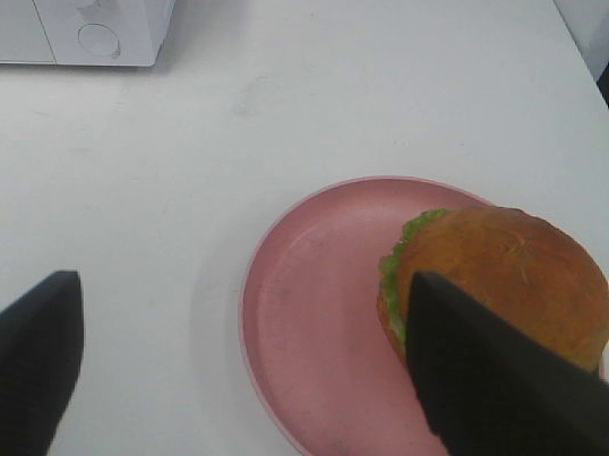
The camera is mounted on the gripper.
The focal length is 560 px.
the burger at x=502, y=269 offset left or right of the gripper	Right: 13.0 centimetres.
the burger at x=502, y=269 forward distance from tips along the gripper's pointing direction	14.2 centimetres.
